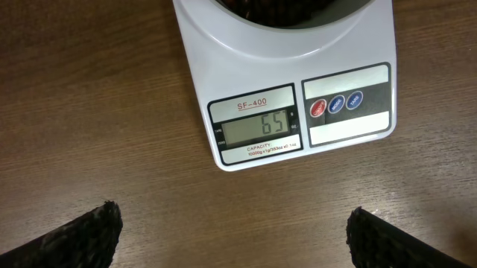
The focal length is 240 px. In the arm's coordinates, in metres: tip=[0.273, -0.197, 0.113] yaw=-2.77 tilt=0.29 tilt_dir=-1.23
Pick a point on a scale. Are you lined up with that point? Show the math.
Scale: at (295, 85)
Where the gripper would land: (236, 154)
Error right in the picture ≈ 0.044 m
Error up in the picture ≈ 0.056 m
Picture right, in the arm's axes = (cos(yaw), sin(yaw)) = (cos(-2.77), sin(-2.77)) = (-0.932, -0.363)
Picture up, in the arm's axes = (-sin(yaw), cos(yaw)) = (0.363, -0.932)
Move = error right × picture right + error up × picture up = 0.044 × (-0.932, -0.363) + 0.056 × (0.363, -0.932) = (-0.021, -0.068) m
Goal = tip + move = (0.273, -0.197) + (-0.021, -0.068) = (0.252, -0.265) m
Length of the move = √((-0.021)² + (-0.068)²) = 0.071 m
Lined up (within 0.02 m)? 0.071 ≥ 0.02, so no
